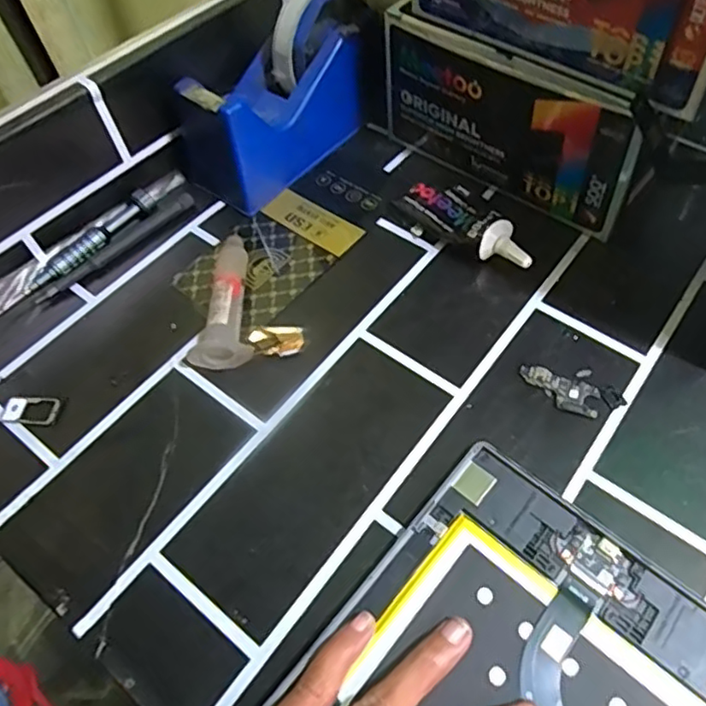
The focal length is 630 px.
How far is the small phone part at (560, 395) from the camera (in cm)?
33.1
